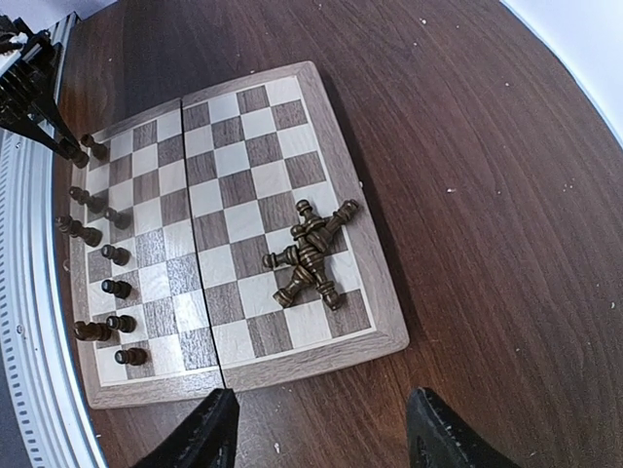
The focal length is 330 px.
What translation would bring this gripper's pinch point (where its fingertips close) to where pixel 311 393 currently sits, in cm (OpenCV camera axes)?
(-0.5, 7.5, 15.2)

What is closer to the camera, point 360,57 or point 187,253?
point 187,253

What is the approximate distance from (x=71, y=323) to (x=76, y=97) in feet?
1.049

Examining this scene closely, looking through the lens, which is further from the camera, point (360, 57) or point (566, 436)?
point (360, 57)

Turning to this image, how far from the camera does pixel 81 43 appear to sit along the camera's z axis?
410 mm

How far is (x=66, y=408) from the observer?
0.240m

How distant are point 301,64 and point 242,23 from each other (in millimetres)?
148

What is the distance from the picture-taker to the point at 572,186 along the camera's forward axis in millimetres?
285

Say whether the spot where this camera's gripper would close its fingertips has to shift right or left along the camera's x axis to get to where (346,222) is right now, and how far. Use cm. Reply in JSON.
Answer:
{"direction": "right", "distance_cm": 2.1}

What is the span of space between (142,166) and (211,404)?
0.272m

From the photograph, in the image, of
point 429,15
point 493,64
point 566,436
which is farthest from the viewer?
point 429,15

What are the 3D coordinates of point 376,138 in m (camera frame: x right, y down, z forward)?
(0.058, -0.089, 0.309)

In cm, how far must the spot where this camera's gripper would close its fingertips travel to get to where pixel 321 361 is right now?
14.2

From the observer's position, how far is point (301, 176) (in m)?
0.273

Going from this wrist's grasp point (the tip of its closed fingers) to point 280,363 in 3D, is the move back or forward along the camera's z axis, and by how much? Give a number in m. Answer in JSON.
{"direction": "forward", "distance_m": 0.137}

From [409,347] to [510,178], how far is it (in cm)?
19.4

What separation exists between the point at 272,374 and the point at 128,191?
211 mm

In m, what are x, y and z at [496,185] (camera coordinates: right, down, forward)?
(0.177, -0.045, 0.289)

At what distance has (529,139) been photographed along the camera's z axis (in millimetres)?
303

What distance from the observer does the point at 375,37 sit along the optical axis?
355 mm

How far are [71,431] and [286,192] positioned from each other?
0.333 metres

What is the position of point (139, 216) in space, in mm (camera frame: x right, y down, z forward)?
(-160, -13, 271)

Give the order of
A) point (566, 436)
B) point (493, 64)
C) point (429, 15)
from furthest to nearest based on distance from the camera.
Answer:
point (429, 15) > point (493, 64) > point (566, 436)

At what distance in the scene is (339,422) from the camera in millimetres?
235

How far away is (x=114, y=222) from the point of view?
271mm

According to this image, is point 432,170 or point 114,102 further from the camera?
point 114,102

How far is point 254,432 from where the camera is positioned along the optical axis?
23.5 cm
